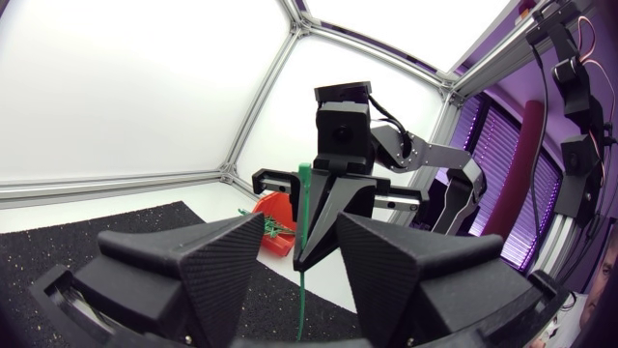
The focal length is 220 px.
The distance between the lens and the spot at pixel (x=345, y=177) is 182 millimetres.
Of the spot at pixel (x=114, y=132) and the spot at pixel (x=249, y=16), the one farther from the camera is the spot at pixel (x=249, y=16).
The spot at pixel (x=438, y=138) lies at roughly 716 millimetres from the camera.
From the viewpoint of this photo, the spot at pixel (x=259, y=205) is 589 millimetres away.
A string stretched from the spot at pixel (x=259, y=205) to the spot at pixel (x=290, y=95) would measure 503 millimetres.
